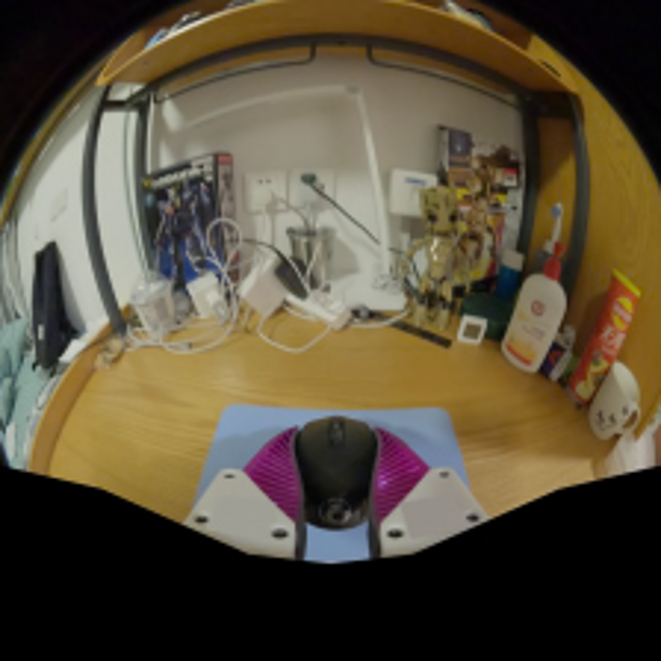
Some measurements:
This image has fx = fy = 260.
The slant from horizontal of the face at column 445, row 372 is 0 deg.
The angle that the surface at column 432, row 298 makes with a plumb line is 21 deg.
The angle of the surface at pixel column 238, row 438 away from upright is 89 deg.
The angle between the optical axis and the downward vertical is 55 deg.
